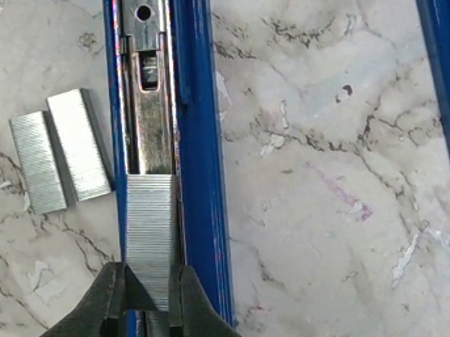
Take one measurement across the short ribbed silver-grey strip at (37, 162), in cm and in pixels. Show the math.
Actual size ≈ 3.2 cm
Edge pixels: (27, 115), (49, 211)
Size in the image = √((49 − 27)² + (211 − 115)²) = 98 px
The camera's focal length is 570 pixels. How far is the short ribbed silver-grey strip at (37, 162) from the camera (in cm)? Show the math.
Depth = focal length × actual size / size in the image = 570 × 3.2 / 98 = 18.6 cm
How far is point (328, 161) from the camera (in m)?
0.181
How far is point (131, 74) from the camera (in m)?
0.153
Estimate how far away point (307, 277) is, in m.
0.187
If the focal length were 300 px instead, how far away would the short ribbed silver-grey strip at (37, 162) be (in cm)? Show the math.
Depth = focal length × actual size / size in the image = 300 × 3.2 / 98 = 9.8 cm
